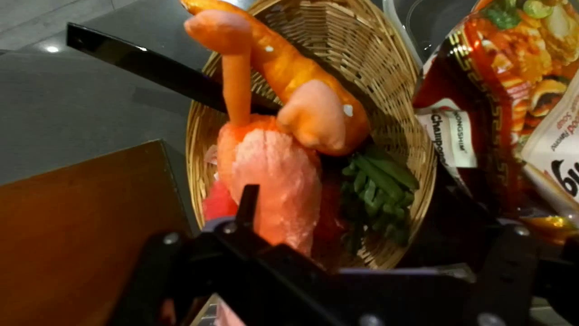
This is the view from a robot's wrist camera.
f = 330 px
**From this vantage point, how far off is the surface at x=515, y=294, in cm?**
Somewhere near 7.8 cm.

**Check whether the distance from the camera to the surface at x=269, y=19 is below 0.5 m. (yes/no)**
yes

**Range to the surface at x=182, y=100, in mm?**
The camera is 302 mm from the surface at x=182, y=100.

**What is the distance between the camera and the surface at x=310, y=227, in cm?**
Roughly 20.8 cm.

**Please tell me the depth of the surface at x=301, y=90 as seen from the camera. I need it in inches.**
About 6.0 in.

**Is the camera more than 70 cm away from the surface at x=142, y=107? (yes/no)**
no

